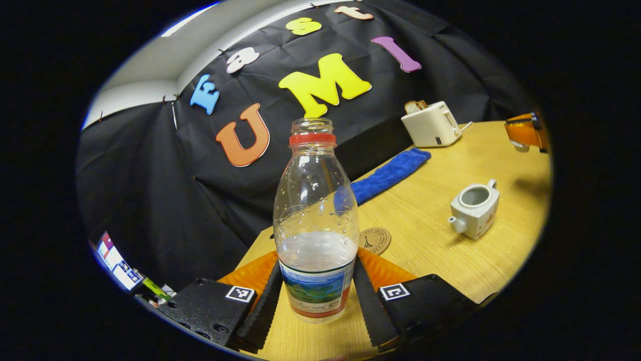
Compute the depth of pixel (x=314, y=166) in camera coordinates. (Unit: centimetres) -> about 9.1 centimetres
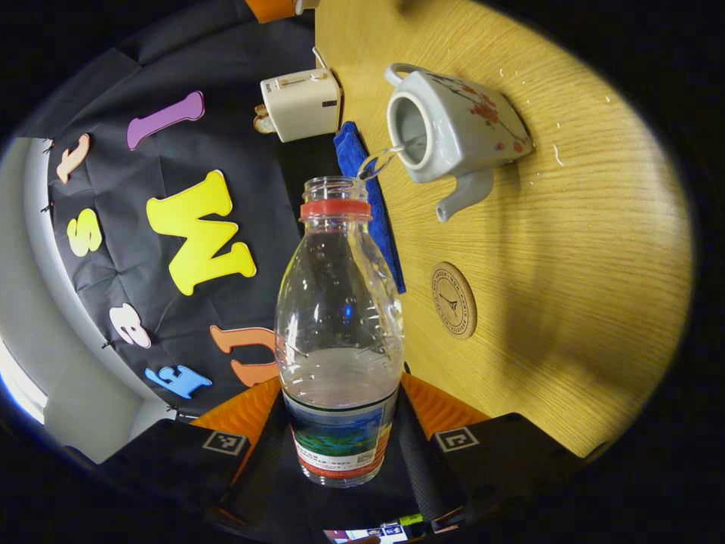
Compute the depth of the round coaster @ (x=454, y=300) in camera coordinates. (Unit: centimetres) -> about 31.5 centimetres
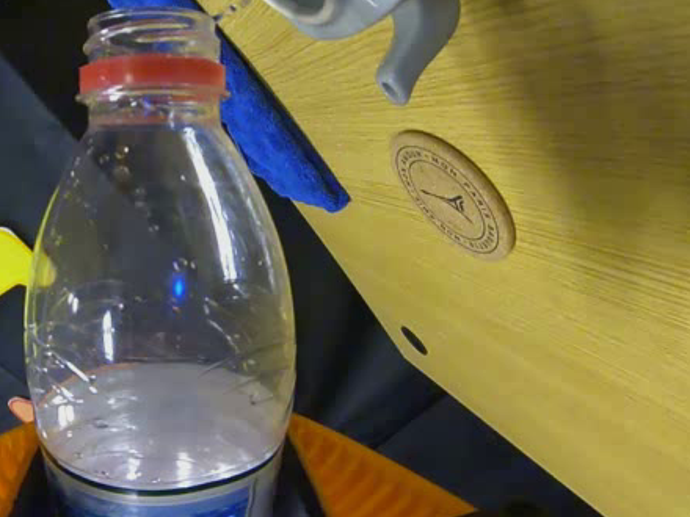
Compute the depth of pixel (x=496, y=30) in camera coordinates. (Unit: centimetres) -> about 20.2 centimetres
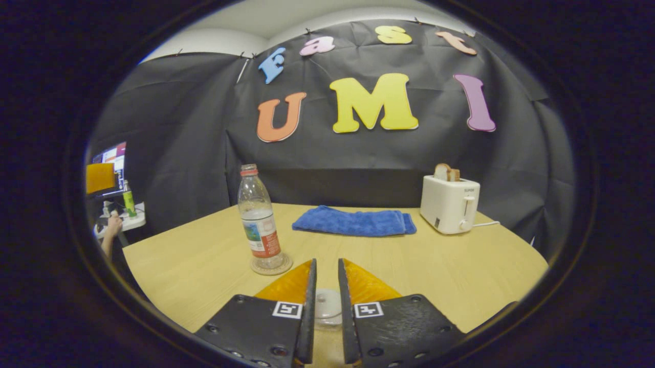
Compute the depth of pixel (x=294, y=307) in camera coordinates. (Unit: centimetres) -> about 6.4 centimetres
